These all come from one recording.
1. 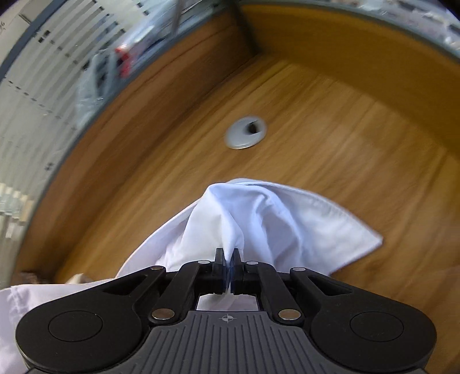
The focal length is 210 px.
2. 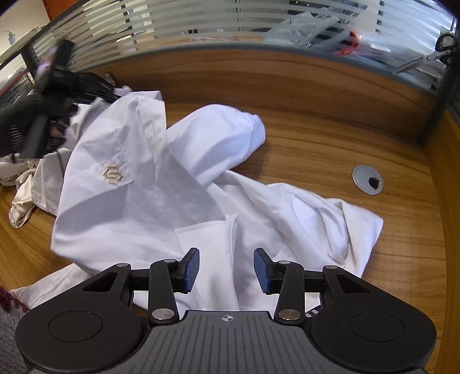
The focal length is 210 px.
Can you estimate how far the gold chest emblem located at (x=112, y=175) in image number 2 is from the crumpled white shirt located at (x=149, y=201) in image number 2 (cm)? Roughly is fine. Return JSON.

{"value_cm": 5}

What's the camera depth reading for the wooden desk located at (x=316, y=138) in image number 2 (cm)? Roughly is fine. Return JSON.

{"value_cm": 37}

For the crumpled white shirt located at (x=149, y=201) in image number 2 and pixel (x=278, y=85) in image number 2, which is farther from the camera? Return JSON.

{"value": "pixel (x=278, y=85) in image number 2"}

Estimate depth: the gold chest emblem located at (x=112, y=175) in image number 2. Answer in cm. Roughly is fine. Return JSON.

{"value_cm": 21}

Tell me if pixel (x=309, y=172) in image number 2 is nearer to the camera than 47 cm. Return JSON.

{"value": true}

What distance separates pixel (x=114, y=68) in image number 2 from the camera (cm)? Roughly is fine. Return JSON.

{"value_cm": 43}

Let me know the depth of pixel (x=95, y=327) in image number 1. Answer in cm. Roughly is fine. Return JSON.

{"value_cm": 4}

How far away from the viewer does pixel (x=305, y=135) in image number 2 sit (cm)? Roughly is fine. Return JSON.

{"value_cm": 37}

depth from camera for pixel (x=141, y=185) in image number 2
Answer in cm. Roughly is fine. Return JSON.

{"value_cm": 22}

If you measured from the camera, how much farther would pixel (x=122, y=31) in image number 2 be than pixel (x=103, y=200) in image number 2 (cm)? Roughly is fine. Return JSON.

{"value_cm": 14}

